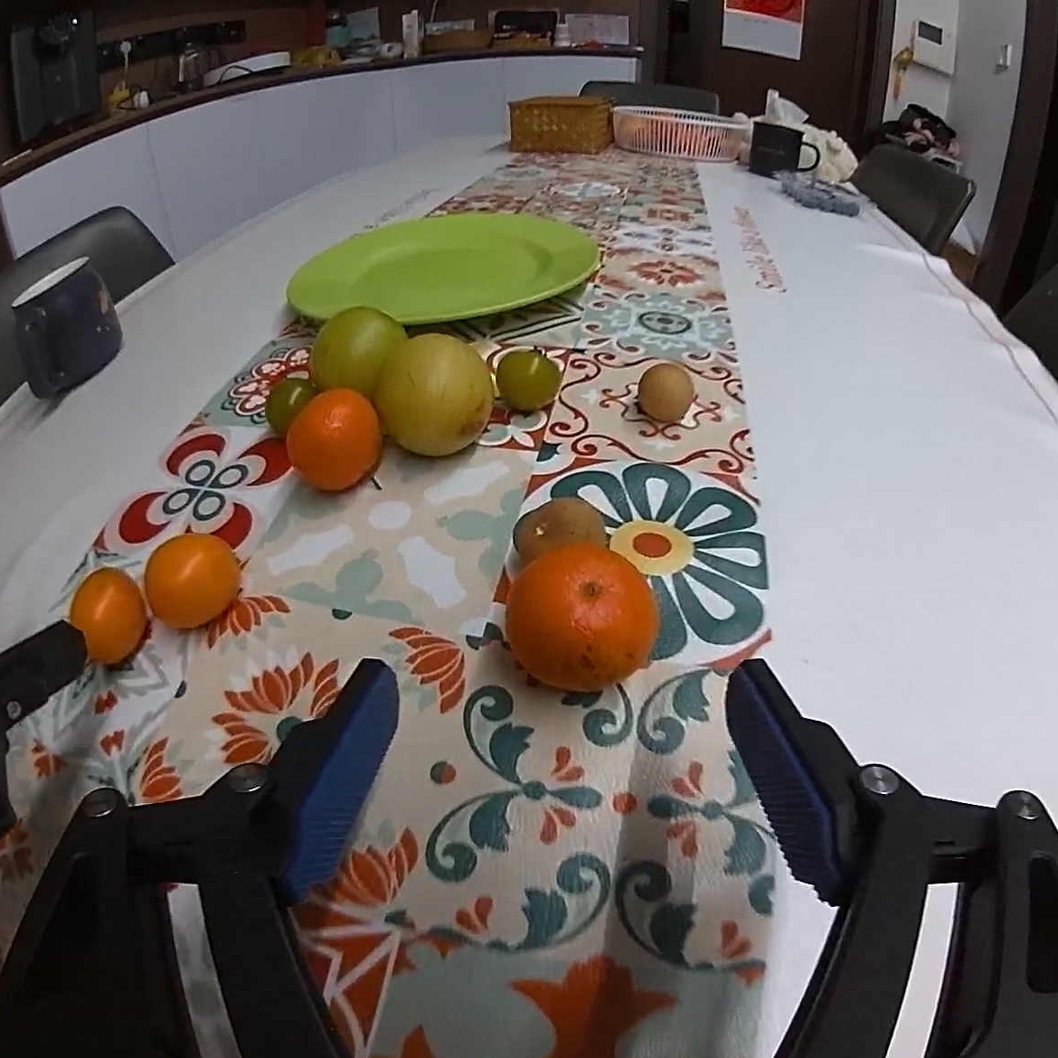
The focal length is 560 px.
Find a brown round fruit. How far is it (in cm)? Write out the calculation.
Location: (566, 522)
Edges: (513, 537), (602, 516)
Apparent size = sqrt((602 - 513)**2 + (537 - 516)**2) = 91 px
Real size ~ 2.9 cm
Depth = focal length * real size / apparent size = 560 * 2.9 / 91 = 17.8 cm
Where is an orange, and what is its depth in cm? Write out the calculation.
Location: (581, 616)
Edges: (513, 651), (647, 584)
Apparent size = sqrt((647 - 513)**2 + (651 - 584)**2) = 150 px
Real size ~ 4.0 cm
Depth = focal length * real size / apparent size = 560 * 4.0 / 150 = 14.9 cm
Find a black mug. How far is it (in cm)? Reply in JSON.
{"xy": [778, 146], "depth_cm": 70.5}
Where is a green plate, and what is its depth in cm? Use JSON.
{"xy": [461, 265], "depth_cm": 37.7}
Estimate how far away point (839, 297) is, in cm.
37.8
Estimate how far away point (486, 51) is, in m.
1.45
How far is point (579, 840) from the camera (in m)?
0.13
